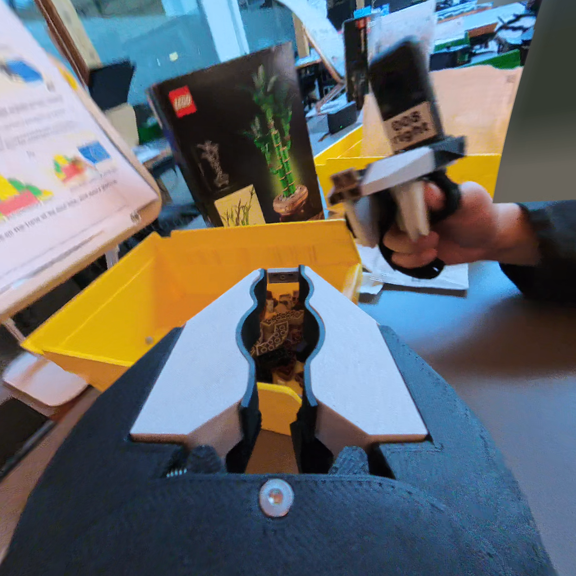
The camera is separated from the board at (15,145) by 31.0cm.
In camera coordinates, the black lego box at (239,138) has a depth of 39.4cm.
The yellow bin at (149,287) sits 40.3cm from the camera.
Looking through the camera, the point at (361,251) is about 42.7cm away.
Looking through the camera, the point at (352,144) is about 59.6cm away.
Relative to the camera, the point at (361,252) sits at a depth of 42.7cm.
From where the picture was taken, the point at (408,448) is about 6.0cm away.
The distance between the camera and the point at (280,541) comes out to 4.4cm.
